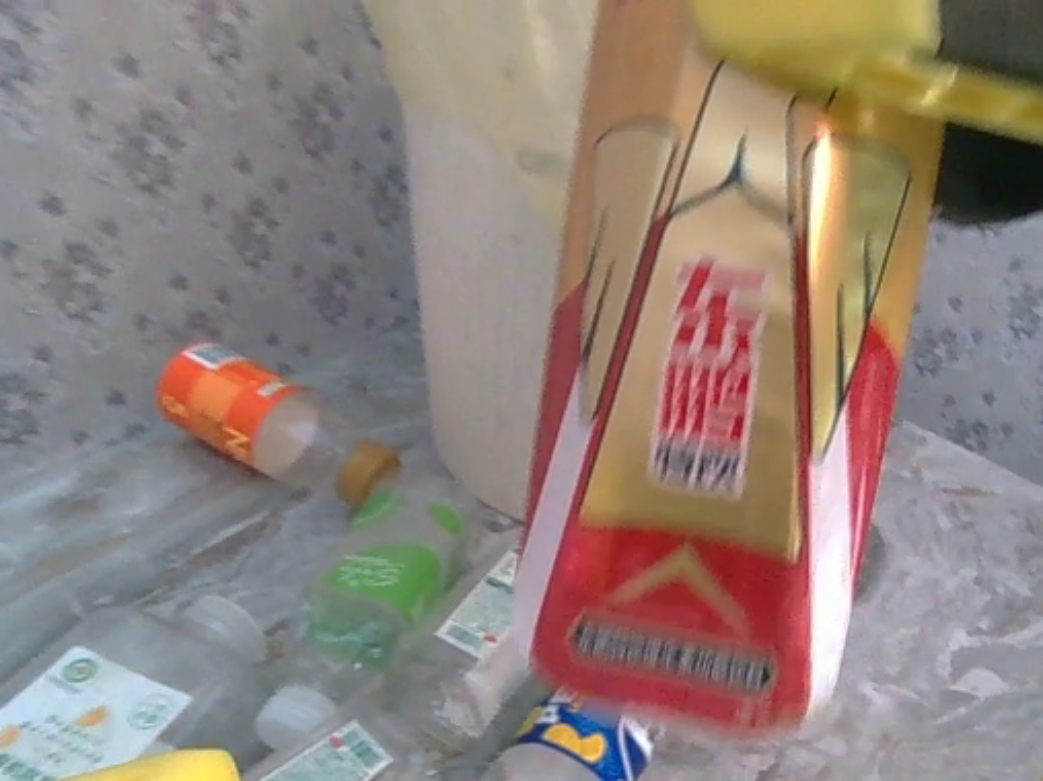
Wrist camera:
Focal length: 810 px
> If a robot that mixes up left and right were told to grab the one on the left in this view, which of the white cap at 297,710 or the white-labelled bottle at 136,683 would it grab?
the white cap
> If a robot asked for the leftmost of the white label at 91,714 and the white cap at 297,710 picked the white label at 91,714, did it make a mistake?
no
